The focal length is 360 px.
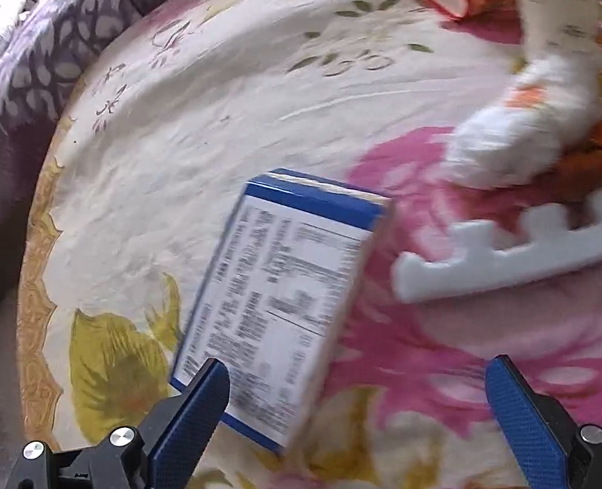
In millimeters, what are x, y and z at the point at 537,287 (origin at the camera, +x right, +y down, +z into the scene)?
(82, 14, 104)

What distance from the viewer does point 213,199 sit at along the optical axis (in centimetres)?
17.3

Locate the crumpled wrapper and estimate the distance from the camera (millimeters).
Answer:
(526, 129), 94 millimeters

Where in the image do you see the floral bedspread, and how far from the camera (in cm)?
[204,135], 19.2 cm

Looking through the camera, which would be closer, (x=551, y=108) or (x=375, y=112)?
(x=551, y=108)

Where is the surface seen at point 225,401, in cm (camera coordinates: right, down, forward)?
(-2.7, 5.3, 11.1)

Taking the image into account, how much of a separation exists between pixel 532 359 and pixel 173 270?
16.2 cm

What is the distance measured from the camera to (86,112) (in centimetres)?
27.4

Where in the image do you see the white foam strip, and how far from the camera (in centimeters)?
[549,247], 9.8 centimeters

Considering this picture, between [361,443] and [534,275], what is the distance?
3.39 inches

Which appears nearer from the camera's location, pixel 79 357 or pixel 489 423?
pixel 489 423

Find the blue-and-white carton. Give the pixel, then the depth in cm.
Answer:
(277, 302), 12.4 cm

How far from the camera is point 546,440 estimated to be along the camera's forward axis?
0.058 meters

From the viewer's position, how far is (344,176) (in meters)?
0.148

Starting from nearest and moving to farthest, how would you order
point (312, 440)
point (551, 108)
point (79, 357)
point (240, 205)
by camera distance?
1. point (551, 108)
2. point (312, 440)
3. point (240, 205)
4. point (79, 357)

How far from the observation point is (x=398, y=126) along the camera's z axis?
0.477 ft

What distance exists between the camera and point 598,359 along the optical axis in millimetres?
86

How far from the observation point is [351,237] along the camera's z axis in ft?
0.392

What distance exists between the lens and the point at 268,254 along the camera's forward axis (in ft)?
0.427

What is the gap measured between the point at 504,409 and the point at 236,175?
0.495 feet

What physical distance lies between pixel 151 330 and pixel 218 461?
0.072 meters
